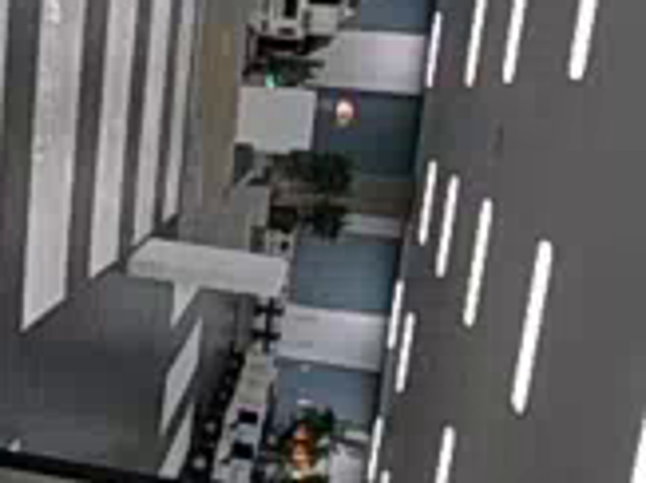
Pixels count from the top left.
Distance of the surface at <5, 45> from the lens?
about 266 centimetres

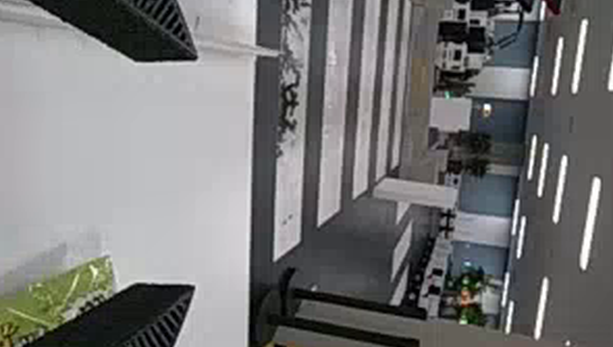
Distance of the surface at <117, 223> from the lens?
about 45 centimetres

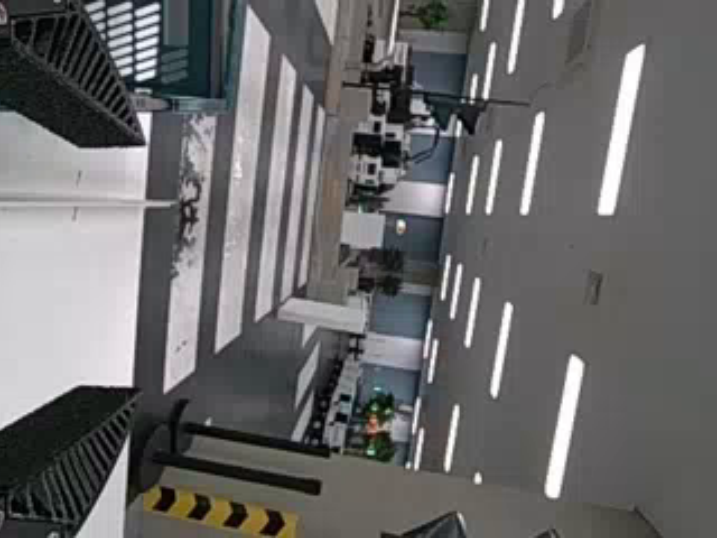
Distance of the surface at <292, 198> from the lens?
about 494 centimetres

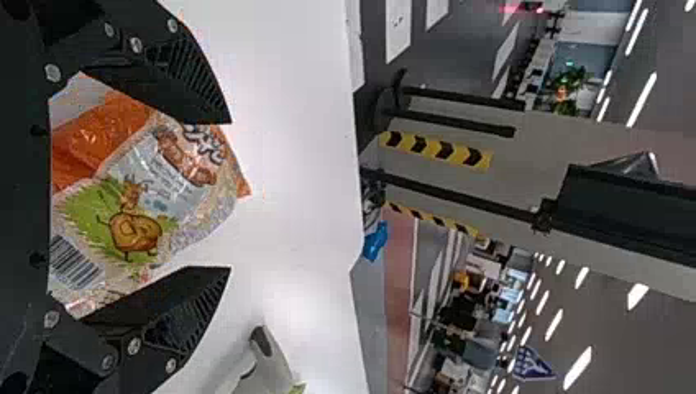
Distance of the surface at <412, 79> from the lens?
about 290 centimetres

